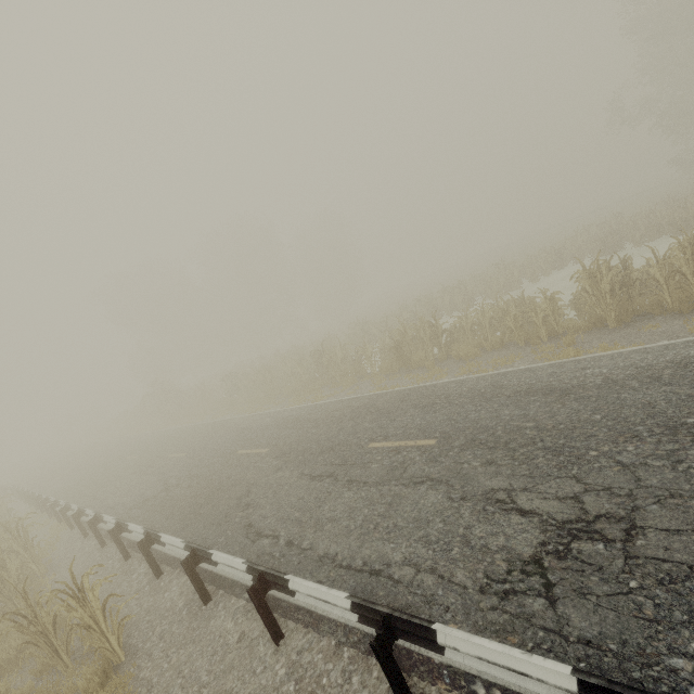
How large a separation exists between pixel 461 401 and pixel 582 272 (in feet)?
16.6

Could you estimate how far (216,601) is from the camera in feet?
18.8

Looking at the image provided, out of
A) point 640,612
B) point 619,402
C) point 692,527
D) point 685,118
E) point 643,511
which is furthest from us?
point 685,118

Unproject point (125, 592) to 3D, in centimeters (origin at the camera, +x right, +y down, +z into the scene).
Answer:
(-457, 507, 716)

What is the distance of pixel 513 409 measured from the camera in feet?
23.4

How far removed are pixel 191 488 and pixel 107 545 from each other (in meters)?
2.45

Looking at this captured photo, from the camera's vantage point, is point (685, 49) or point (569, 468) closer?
point (569, 468)

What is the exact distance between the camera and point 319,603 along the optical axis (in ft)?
13.2

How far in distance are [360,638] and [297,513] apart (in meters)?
3.04

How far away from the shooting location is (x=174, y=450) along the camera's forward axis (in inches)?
639

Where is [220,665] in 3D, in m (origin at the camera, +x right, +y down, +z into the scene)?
(-1.67, 4.21, 4.59)

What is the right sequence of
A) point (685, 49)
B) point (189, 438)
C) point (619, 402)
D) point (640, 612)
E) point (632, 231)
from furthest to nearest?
point (685, 49) → point (632, 231) → point (189, 438) → point (619, 402) → point (640, 612)

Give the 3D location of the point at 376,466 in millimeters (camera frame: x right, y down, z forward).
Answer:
(618, 2483, 7191)

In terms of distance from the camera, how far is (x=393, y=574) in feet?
15.0

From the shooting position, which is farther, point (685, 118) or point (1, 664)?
point (685, 118)

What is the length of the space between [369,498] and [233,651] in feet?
9.39

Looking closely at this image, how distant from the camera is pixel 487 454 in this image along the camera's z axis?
19.7 feet

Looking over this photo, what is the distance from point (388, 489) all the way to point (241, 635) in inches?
119

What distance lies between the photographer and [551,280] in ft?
71.4

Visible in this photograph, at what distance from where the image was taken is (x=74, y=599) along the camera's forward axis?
16.9 ft

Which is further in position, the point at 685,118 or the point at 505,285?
the point at 685,118

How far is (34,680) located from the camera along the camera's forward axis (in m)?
5.79
